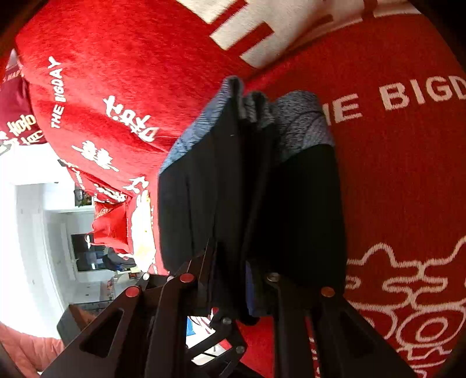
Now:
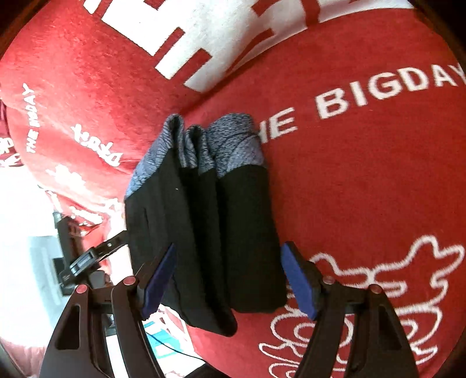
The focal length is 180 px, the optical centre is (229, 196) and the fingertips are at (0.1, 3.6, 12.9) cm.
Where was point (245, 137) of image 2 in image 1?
[317, 116]
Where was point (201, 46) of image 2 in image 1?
[264, 20]
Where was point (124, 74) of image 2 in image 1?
[172, 42]
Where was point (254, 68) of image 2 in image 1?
[313, 51]
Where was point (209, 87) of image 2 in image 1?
[266, 64]
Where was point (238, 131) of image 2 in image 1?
[310, 109]
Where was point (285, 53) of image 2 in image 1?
[345, 41]
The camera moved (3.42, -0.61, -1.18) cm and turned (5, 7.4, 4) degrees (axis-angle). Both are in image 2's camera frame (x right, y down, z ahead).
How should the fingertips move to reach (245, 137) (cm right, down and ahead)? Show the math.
Match in image 1: (317, 116)
Lens distortion: too large to triangulate
Depth ≈ 13.9 cm
Right of the camera ≈ 1.3 cm
Down from the camera ≈ -4.8 cm
From the fingertips = (right, down, depth) - fingertips = (1.3, -4.8, 13.9) - (0.1, 3.6, 12.9) = (1.2, -8.4, 1.0) cm
Would closing now pinch that exact spot? no
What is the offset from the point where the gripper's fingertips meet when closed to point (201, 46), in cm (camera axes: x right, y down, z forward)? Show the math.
Match in image 1: (264, 20)
Lens distortion: too large to triangulate
Depth ≈ 12.8 cm
Right of the camera ≈ -2.6 cm
Down from the camera ≈ -14.6 cm
From the fingertips = (right, down, depth) - fingertips = (-2.6, -14.6, 12.8) - (0.1, 3.6, 12.9) = (-2.7, -18.2, -0.1) cm
Would closing now pinch that exact spot? no
